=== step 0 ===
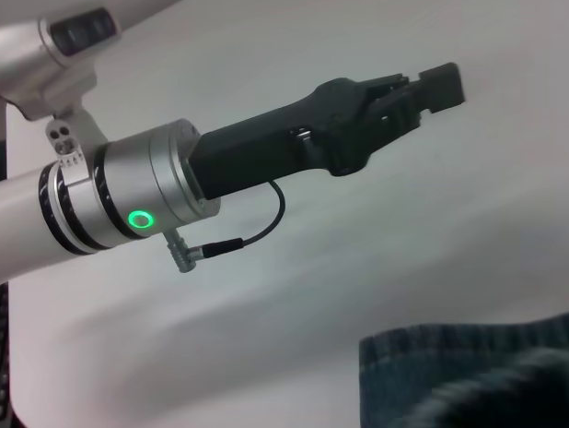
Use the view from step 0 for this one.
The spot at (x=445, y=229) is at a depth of 373 mm.
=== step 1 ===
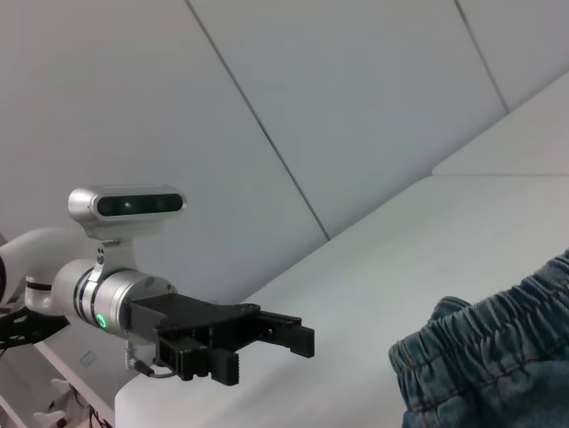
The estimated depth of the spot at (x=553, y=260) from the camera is 301 mm.
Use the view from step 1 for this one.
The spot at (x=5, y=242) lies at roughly 769 mm from the camera.
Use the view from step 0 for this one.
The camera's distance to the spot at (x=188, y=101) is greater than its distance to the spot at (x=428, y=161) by 135 mm.
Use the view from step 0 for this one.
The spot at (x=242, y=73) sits 538 mm from the camera.
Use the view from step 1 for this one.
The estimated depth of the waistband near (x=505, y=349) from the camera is 291 mm.
